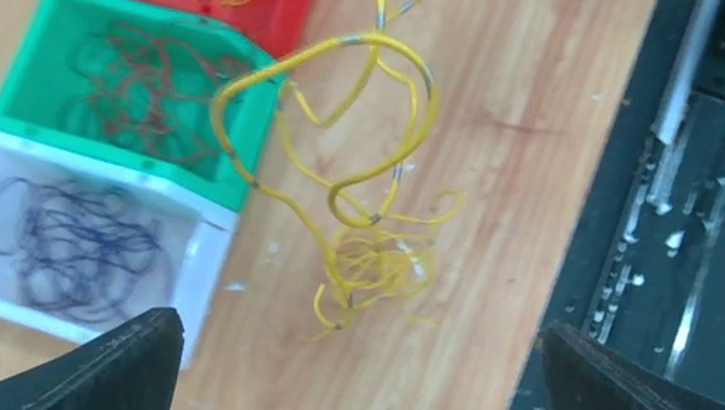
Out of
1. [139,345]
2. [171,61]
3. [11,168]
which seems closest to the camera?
[139,345]

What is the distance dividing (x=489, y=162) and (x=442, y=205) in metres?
0.052

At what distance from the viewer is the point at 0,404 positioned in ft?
0.283

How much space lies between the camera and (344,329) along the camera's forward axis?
0.481m

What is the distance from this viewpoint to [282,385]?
0.471 m

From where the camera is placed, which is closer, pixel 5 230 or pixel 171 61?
pixel 5 230

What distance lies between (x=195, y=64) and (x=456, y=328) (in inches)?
11.41

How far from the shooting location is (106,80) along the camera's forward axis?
0.529m

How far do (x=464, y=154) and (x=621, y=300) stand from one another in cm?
16.6

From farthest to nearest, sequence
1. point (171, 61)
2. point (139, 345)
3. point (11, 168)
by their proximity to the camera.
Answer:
1. point (171, 61)
2. point (11, 168)
3. point (139, 345)

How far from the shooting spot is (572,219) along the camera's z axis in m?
0.501

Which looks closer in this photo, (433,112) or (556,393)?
(556,393)

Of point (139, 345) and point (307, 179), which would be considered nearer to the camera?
point (139, 345)

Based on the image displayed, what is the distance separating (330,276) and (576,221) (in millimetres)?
199

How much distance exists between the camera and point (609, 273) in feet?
1.609

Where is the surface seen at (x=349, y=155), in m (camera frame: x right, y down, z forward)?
(-0.010, -0.039, 0.519)

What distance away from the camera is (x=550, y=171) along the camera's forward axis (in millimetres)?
512

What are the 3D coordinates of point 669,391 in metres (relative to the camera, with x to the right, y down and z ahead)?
(0.049, 0.030, 0.099)

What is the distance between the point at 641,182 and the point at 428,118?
178 mm

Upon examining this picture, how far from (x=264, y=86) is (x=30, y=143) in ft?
0.560

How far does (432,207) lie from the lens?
50.6 cm

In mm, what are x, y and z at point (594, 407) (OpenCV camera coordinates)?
(41, 36, 111)

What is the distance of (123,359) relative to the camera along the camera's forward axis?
11.3cm
